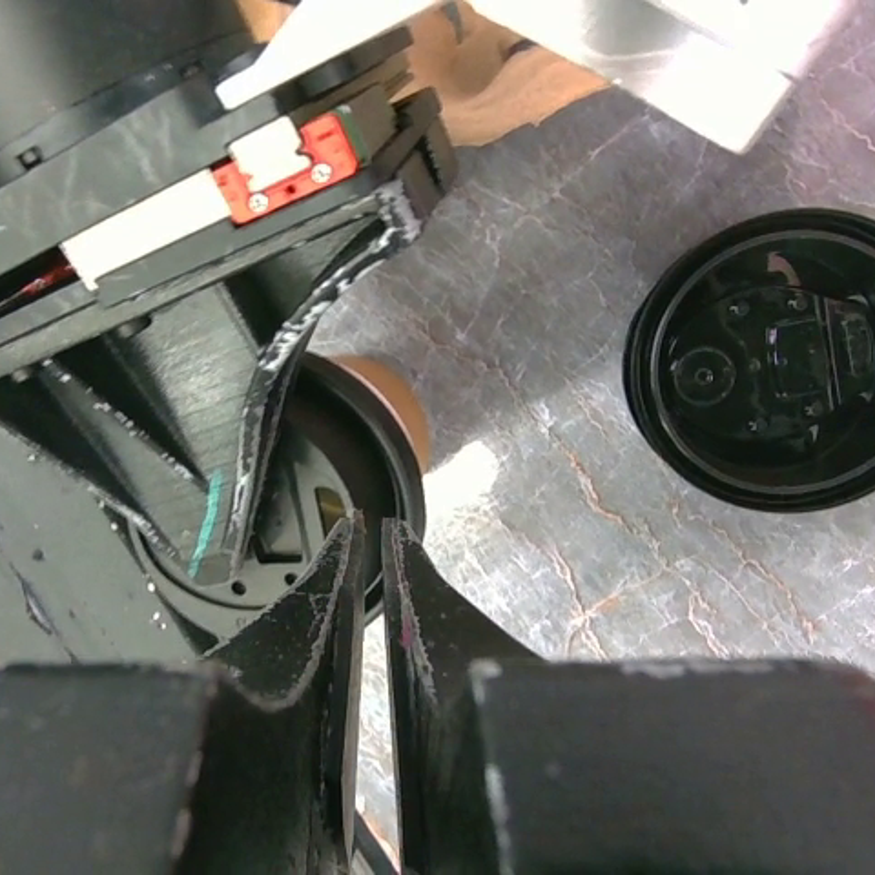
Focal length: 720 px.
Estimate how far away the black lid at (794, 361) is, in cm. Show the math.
Physical span ≈ 9.0 cm
Endpoints: (794, 210), (794, 509)
Apparent span = 509 − 210 = 299 px
Distance from the camera = focal length × physical span / apparent span = 720 × 9.0 / 299 = 21.7 cm
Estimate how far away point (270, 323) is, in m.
0.128
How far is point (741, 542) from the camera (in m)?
0.264
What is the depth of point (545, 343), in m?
0.264
